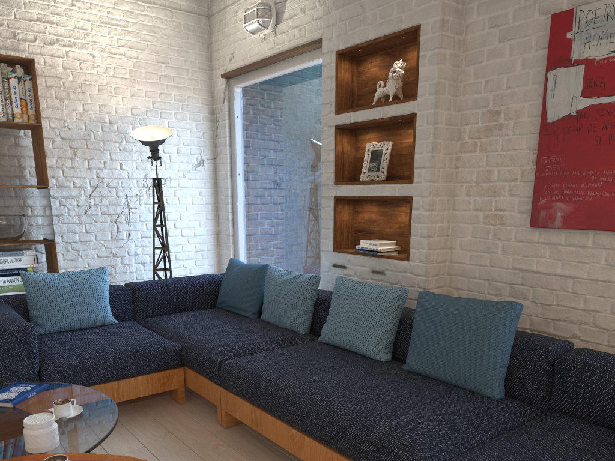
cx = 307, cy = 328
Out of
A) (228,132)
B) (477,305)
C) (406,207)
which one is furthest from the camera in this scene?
(228,132)

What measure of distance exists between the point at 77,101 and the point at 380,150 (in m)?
2.57

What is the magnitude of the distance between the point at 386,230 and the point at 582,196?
1.26 metres

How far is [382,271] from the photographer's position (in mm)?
3245

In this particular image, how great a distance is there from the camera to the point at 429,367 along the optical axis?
245 cm

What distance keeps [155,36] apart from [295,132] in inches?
61.1

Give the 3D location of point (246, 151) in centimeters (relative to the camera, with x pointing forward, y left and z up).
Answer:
(474, 55, 160)

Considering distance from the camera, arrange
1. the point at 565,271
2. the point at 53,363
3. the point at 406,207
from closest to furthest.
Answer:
the point at 565,271 < the point at 53,363 < the point at 406,207

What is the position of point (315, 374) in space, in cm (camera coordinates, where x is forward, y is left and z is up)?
(252, -4, -23)

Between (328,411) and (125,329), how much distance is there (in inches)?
70.6

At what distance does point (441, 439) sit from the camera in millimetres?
1907

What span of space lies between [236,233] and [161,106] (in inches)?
49.8

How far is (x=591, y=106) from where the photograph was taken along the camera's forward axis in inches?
90.3

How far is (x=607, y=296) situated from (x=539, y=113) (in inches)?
36.6

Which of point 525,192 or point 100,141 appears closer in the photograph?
point 525,192

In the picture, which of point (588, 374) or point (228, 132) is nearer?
point (588, 374)

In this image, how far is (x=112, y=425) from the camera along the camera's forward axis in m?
2.00

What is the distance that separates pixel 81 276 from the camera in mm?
3402

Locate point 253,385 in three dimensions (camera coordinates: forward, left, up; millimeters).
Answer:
(2586, 265, -285)

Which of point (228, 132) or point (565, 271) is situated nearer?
point (565, 271)

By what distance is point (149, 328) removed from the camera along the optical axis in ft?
11.9

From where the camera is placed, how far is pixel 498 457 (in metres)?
1.74

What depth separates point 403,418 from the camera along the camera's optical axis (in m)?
2.03
